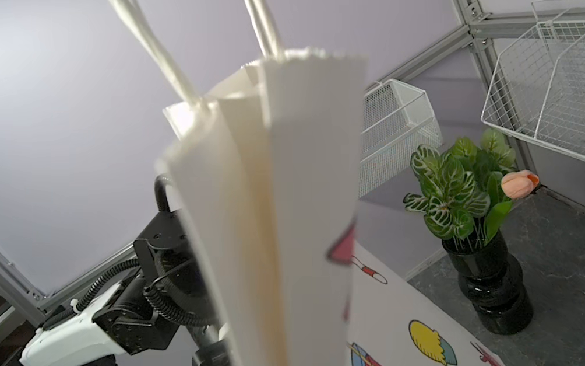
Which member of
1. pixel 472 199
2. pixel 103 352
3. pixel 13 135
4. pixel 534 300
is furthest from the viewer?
pixel 13 135

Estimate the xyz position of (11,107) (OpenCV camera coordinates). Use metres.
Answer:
(-0.489, -0.125, 0.711)

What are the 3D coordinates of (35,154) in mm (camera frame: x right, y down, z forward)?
(-467, -49, 742)

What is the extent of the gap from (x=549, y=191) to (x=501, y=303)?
14.47 inches

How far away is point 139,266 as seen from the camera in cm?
37.5

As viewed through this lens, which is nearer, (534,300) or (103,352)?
(103,352)

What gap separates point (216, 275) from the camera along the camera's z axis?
0.187 ft

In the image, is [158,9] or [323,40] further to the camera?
[323,40]

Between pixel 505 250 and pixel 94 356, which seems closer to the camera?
pixel 94 356

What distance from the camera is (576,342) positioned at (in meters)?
0.577

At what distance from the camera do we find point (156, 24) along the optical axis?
2.296 ft

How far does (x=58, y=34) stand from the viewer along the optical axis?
68.5 centimetres

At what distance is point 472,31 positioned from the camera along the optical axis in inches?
29.49

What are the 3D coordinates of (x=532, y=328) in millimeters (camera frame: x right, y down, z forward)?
(398, 223, 632)

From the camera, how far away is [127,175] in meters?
0.778

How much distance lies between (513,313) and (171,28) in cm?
73.9

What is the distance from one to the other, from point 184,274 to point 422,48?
651 millimetres

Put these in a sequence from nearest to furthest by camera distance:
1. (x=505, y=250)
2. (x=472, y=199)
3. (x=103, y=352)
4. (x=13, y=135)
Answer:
(x=103, y=352)
(x=472, y=199)
(x=505, y=250)
(x=13, y=135)

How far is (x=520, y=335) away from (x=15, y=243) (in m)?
0.930

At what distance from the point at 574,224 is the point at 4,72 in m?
1.069

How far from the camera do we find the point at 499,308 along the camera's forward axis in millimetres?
634

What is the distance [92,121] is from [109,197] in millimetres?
140

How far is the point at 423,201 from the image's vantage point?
619mm
